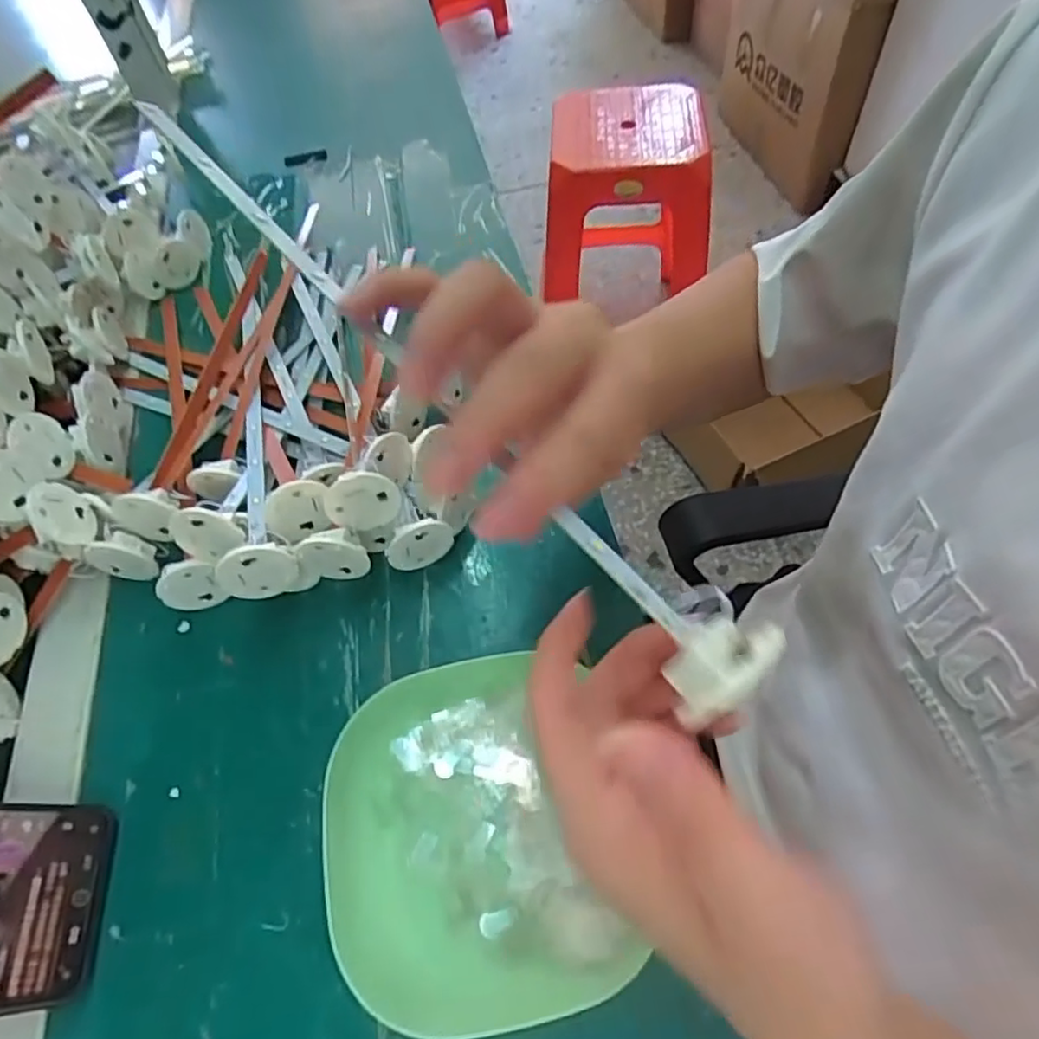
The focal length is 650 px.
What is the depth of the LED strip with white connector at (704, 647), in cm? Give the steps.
Edge pixels: (153, 104), (705, 725)
Actual span ≈ 27.1 cm
Span in the image = √((705 - 153)² + (725 - 104)²) = 831 px
Distance = focal length · actual span / span in the image = 650 · 27.1 / 831 = 21.2 cm
